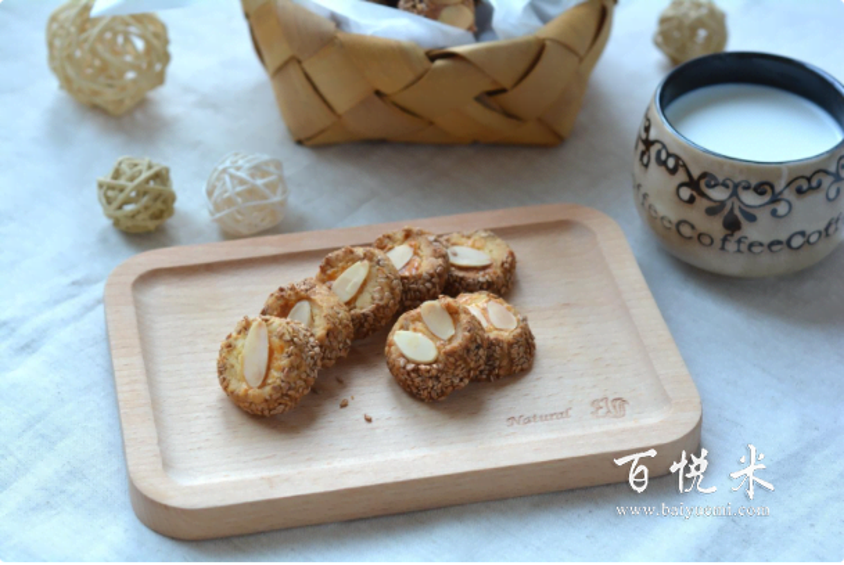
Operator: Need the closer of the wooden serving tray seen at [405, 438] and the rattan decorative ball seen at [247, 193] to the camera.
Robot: the wooden serving tray
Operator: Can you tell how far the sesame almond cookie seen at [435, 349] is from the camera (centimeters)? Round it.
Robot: 53 centimeters
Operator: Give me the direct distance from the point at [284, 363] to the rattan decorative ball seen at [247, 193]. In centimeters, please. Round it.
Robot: 12 centimeters
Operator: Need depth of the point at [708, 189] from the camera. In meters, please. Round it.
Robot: 0.57 meters
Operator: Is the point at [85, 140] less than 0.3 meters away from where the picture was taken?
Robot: no
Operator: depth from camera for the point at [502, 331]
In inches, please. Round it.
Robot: 22 inches
